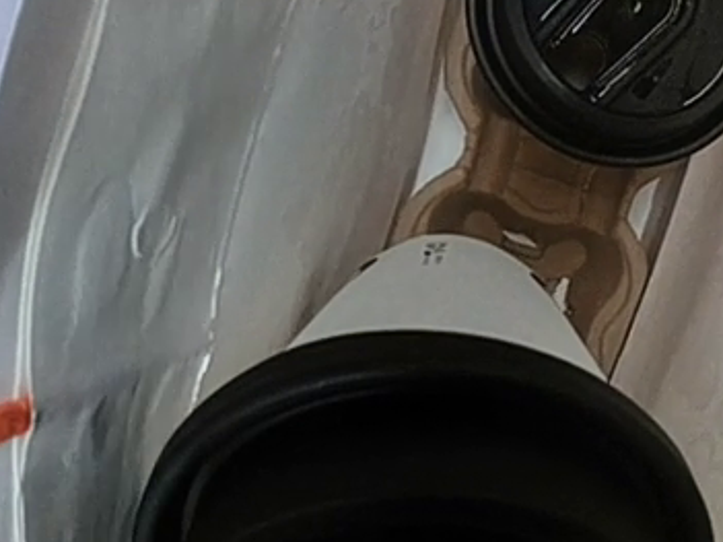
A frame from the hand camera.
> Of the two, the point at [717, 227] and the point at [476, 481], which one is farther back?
point at [717, 227]
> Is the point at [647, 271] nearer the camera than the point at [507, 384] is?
No.
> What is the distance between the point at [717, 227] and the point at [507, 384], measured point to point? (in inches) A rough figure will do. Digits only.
9
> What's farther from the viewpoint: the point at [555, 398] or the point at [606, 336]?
point at [606, 336]
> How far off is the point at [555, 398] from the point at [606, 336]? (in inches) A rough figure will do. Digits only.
9
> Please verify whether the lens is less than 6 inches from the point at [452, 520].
Yes.
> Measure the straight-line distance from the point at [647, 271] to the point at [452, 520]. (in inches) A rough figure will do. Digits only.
10
